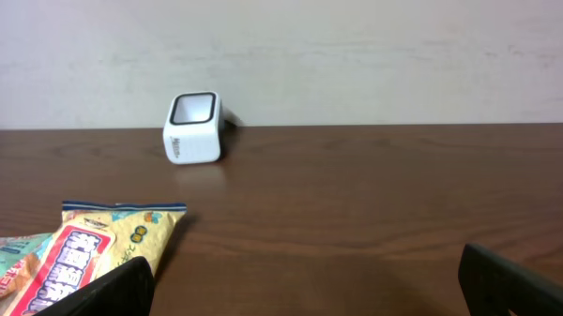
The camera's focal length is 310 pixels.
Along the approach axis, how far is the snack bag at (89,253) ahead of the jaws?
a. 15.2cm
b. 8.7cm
a
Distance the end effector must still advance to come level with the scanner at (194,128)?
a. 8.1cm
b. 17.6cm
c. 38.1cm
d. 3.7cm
c
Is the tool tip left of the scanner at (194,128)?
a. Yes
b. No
b
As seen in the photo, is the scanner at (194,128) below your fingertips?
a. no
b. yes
a
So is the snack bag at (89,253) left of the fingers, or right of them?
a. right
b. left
b
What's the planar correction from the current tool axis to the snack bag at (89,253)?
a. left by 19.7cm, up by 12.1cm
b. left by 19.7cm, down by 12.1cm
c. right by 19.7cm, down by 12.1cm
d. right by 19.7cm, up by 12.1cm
b
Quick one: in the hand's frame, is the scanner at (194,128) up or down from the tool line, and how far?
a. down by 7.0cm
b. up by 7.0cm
a
